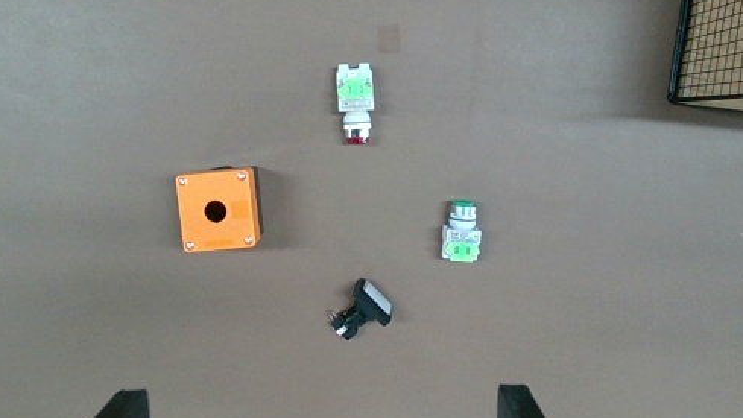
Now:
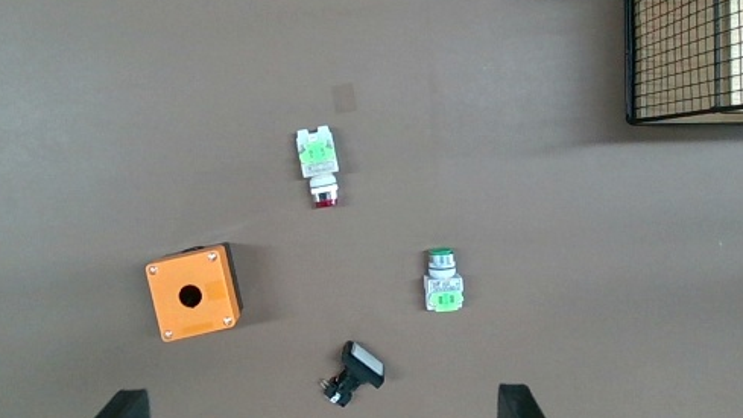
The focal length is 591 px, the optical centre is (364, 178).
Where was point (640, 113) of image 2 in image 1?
[683, 92]
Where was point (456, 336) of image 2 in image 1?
[466, 288]
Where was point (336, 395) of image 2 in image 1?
[342, 328]
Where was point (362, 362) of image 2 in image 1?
[372, 299]
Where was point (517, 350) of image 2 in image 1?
[524, 309]
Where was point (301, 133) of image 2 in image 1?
[342, 67]
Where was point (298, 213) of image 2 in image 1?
[328, 147]
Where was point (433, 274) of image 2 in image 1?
[453, 224]
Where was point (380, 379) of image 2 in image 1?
[387, 318]
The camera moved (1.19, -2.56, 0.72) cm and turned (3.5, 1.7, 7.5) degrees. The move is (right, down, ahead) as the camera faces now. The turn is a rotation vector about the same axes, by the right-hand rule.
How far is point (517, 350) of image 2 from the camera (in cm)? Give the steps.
In image 1: (524, 309)
Lens distortion: small
With the camera's turn undone = (524, 309) rotated by (-3.5, -1.7, -7.5) degrees = (526, 325)
Parallax in y = 325 - 350 = -25 px
Pixels from centre = 325 - 178 = 147 px
Depth = (focal length * move down - pixels from centre * move ahead) / parallax = (591 * (-2.56) - 147 * 0.72) / (-25) = (-1512.96 - 105.84) / (-25) = -1618.8 / (-25) = 64.8 cm
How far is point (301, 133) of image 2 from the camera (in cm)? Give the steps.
In image 1: (342, 67)
Lens distortion: small
With the camera's turn undone = (342, 67) rotated by (-3.5, -1.7, -7.5) degrees = (313, 109)
Parallax in y = 109 - 133 = -24 px
Pixels from centre = 109 - 178 = -69 px
Depth = (focal length * move down - pixels from centre * move ahead) / parallax = (591 * (-2.56) - (-69) * 0.72) / (-24) = (-1512.96 - (-49.68)) / (-24) = -1463.28 / (-24) = 61.0 cm
